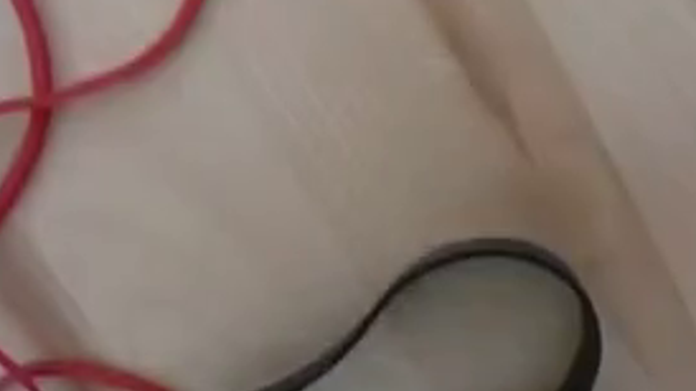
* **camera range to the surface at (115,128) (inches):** 6.1
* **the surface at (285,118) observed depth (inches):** 5.8
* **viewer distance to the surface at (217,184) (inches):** 6.0
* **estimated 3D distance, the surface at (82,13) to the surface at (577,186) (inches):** 3.4
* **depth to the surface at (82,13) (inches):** 6.0
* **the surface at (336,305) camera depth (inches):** 6.0
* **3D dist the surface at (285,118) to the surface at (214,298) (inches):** 1.4
